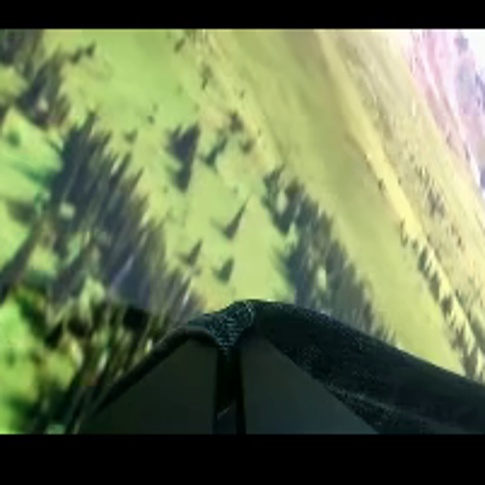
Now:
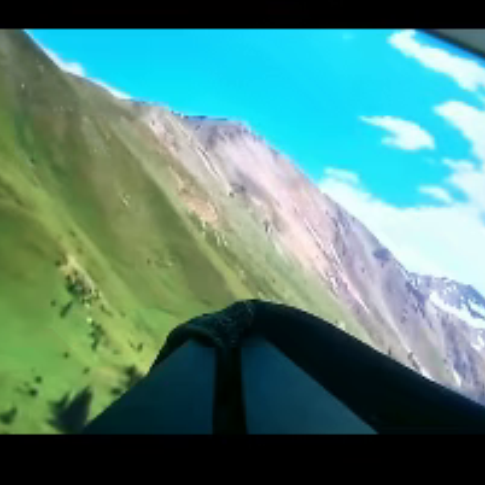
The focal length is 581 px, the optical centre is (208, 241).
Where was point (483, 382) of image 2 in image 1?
out of view
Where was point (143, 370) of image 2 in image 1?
[243, 117]
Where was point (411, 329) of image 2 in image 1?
[471, 120]
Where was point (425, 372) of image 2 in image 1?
[474, 160]
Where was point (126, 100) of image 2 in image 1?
out of view
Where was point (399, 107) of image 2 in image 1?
out of view
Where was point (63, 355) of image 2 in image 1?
[176, 92]
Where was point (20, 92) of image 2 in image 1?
out of view
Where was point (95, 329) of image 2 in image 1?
[203, 72]
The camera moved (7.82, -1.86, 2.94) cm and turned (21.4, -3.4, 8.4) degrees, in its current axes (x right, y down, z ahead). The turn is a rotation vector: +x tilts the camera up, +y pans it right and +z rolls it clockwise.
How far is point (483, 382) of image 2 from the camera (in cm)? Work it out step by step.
In image 1: out of view, so can't triangulate
Depth: about 39.0 cm
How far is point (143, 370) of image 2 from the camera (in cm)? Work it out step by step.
In image 1: (243, 117)
Lens distortion: small
Corrected for the turn = (243, 117) rotated by (-21.4, 3.4, -8.4) degrees = (275, 330)
Shift in x = 275 - 143 = 132 px
Pixels from centre = 275 - 208 = 67 px
Depth = (focal length * move right - pixels from centre * move ahead) / shift = (581 * 7.82 - 67 * 2.94) / 132 = (4543.42 - 196.98) / 132 = 4346.44 / 132 = 32.9 cm
